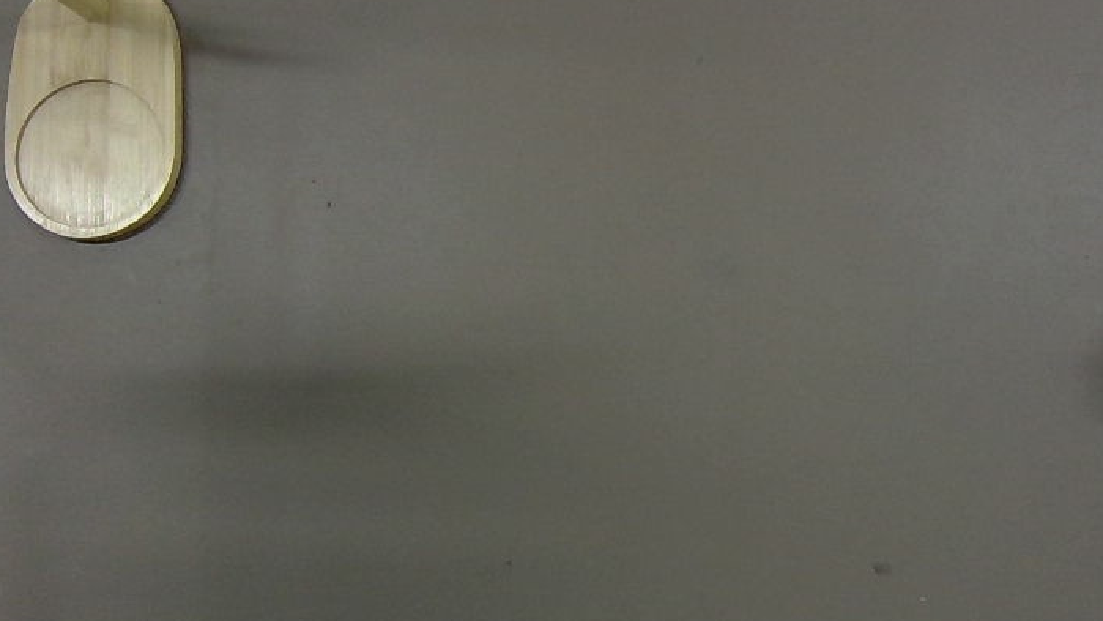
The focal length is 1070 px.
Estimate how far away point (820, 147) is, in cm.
86.6
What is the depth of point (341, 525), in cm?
84.2
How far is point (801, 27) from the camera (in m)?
0.878
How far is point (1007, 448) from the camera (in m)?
0.847
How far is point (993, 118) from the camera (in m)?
0.874
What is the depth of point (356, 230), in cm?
85.6
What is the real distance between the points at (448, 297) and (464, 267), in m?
0.027
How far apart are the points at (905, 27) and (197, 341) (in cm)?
62.0
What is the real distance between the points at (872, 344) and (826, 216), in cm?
10.9
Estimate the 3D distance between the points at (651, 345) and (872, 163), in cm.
23.1
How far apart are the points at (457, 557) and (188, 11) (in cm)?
49.1
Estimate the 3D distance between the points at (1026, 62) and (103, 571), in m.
0.835
